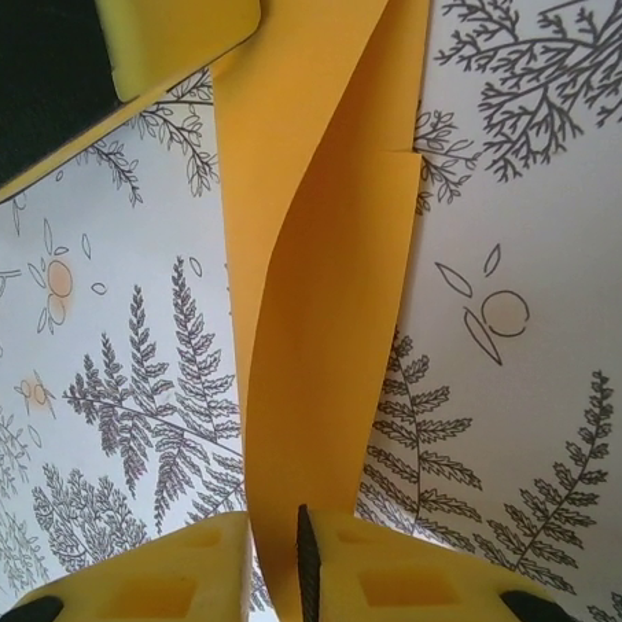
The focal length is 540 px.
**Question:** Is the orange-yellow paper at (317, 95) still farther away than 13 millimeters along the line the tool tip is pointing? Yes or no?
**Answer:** Yes.

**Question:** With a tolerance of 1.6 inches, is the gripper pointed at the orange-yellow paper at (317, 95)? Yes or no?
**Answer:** No.

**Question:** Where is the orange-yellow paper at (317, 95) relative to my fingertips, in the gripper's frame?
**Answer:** Right 7 millimeters, up 69 millimeters, forward 29 millimeters.

